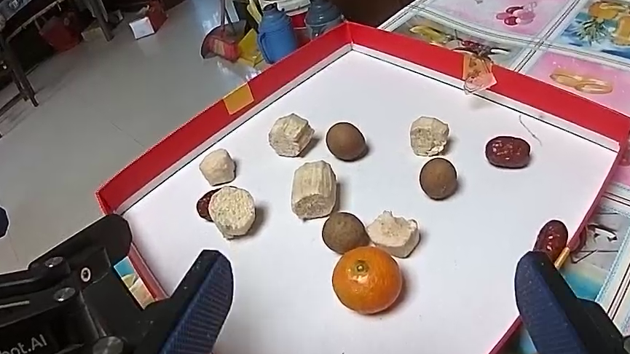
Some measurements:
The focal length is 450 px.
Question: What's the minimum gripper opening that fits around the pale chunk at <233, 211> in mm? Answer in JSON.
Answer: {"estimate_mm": 28}

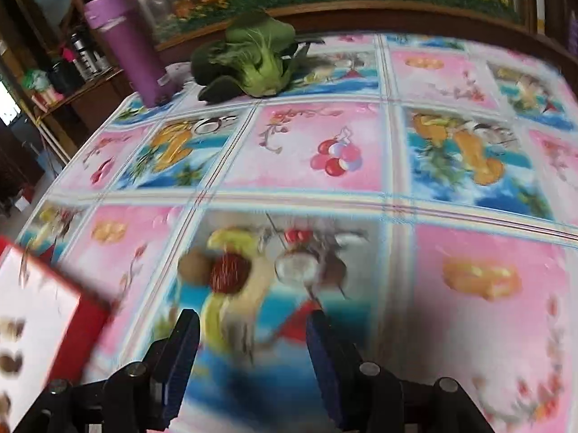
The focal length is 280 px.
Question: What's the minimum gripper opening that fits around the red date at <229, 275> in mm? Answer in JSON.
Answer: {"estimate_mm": 21}

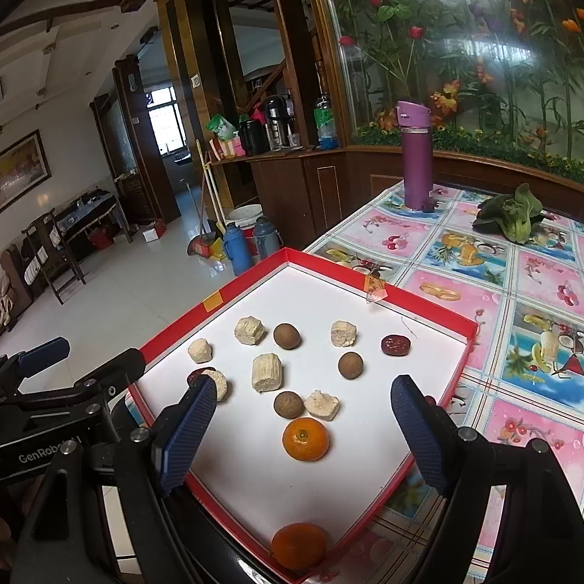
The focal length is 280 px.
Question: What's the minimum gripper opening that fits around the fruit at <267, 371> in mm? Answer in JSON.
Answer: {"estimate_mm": 26}

